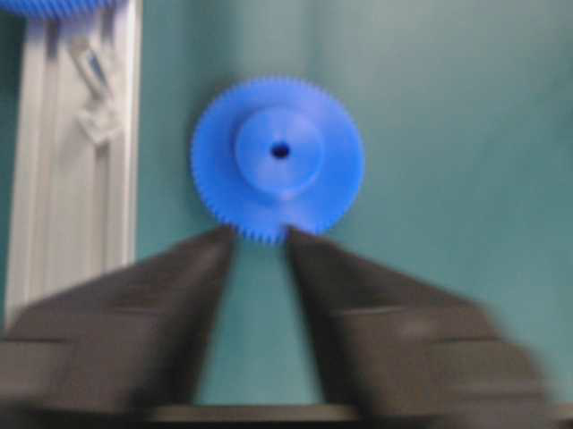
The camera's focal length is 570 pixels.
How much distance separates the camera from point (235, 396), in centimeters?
About 30.4 centimeters.
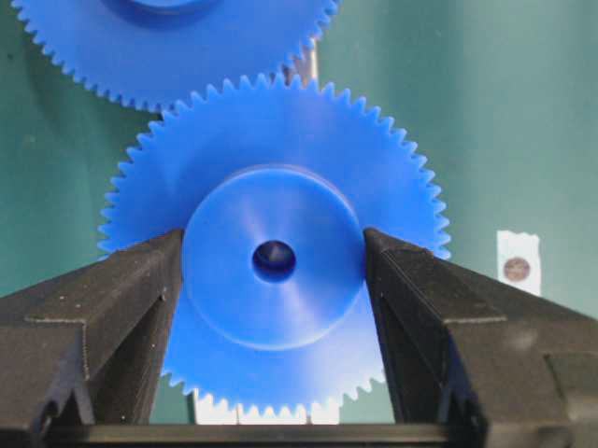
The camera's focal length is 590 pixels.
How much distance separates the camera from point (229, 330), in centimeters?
About 15.2 centimeters.
